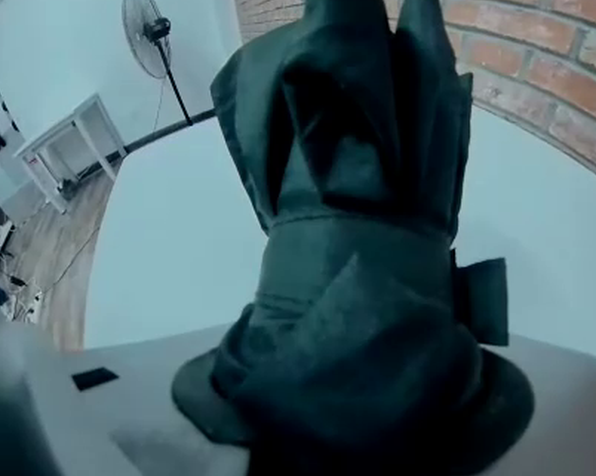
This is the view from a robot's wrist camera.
Is the folded dark umbrella at (x=349, y=184) in excess of 6 cm from the lens? Yes or no?
yes
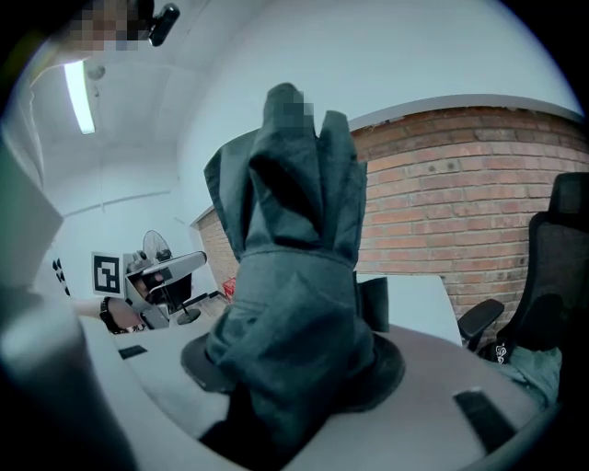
Is the table at (x=416, y=299) in excess of 70 cm from the lens? Yes or no?
no
